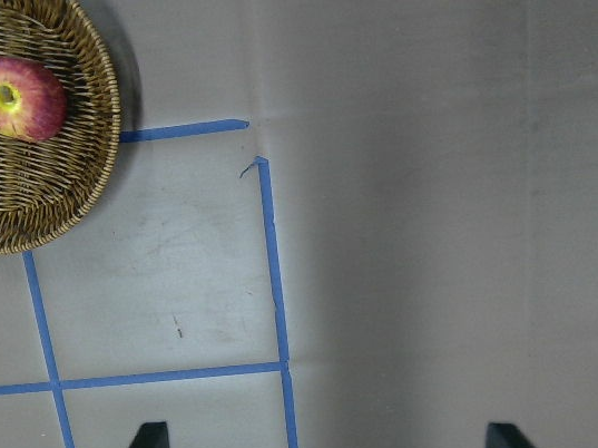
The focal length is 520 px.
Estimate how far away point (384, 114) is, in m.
0.46
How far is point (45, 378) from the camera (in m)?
0.52
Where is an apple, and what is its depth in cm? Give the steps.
Location: (15, 95)
Opposite edges: (5, 135), (30, 60)
Size in the image = sqrt((30 - 5)**2 + (135 - 60)**2) = 79 px
Real size ~ 6.3 cm
Depth = focal length * real size / size in the image = 520 * 6.3 / 79 = 41.5 cm
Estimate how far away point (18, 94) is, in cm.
40.6
